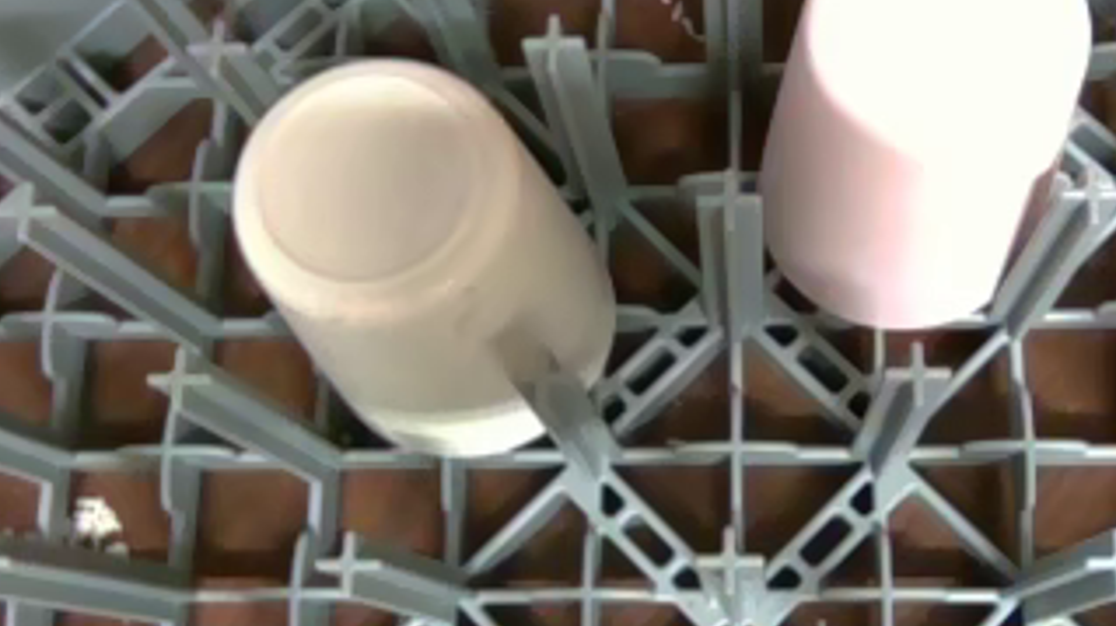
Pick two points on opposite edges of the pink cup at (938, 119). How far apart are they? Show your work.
Real size: about 6.1 cm
Edges: (784, 74), (1059, 155)
Size in pixels = sqrt((1059 - 784)^2 + (155 - 74)^2) = 287 px
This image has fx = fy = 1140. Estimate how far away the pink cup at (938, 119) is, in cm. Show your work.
Distance from the camera = focal length * real size / size in pixels = 1140 * 6.1 / 287 = 24.2 cm
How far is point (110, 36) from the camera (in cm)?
33.9
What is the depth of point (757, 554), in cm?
30.3
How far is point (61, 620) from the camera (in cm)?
31.0
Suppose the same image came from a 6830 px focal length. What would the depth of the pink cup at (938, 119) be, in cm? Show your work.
Distance from the camera = focal length * real size / size in pixels = 6830 * 6.1 / 287 = 145.2 cm
